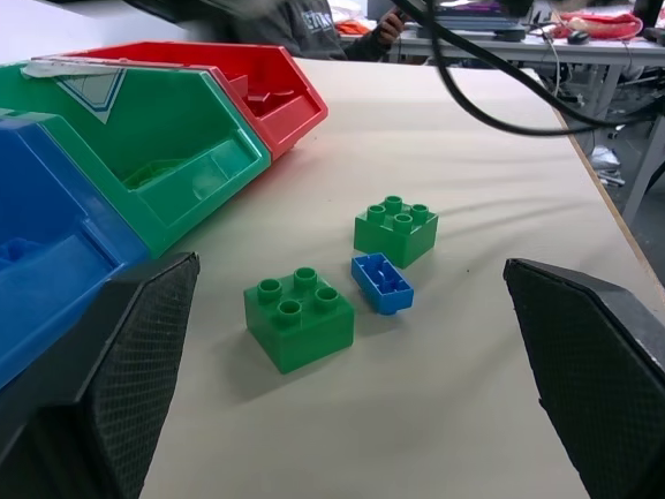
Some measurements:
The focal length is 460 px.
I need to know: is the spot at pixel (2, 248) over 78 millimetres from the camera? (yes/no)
Yes
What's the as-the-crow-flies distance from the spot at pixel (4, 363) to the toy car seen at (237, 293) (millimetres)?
I don't see the toy car anywhere in the frame.
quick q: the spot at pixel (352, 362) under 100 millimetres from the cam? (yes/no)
No
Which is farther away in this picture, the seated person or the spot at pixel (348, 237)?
The seated person
